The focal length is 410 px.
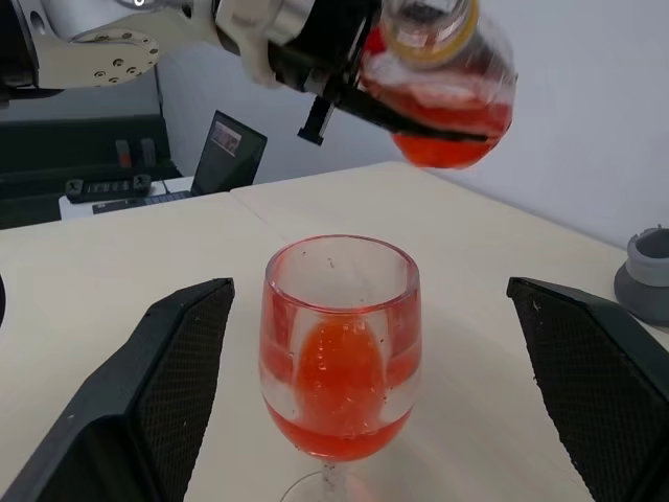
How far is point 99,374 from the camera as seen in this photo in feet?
0.204

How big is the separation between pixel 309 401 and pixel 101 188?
102.2 cm

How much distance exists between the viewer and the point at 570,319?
0.255ft

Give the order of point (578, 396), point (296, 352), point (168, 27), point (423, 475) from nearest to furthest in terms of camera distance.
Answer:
point (578, 396), point (296, 352), point (168, 27), point (423, 475)

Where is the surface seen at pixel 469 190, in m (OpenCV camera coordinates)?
(0.265, -0.116, 0.769)

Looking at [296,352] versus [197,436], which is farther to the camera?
[296,352]

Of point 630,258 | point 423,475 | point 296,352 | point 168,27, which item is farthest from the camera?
point 630,258

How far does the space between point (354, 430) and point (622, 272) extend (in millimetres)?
444

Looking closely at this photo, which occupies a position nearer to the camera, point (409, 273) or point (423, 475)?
point (409, 273)

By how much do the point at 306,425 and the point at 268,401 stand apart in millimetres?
21

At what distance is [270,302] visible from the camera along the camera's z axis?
0.160m

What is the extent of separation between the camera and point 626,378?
0.206 feet

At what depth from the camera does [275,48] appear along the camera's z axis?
0.623ft

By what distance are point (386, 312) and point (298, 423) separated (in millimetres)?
57

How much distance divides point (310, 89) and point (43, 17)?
127 millimetres

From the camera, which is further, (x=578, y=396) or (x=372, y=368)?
(x=372, y=368)

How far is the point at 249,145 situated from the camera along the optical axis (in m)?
0.901

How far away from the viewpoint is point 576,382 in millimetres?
75

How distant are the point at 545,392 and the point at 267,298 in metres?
0.104

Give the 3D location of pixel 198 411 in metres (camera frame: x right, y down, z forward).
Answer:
(-0.025, 0.030, 0.078)

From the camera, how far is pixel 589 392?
0.072 m

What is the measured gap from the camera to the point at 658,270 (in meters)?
0.403

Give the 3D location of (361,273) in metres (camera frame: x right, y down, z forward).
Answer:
(0.015, 0.010, 0.197)
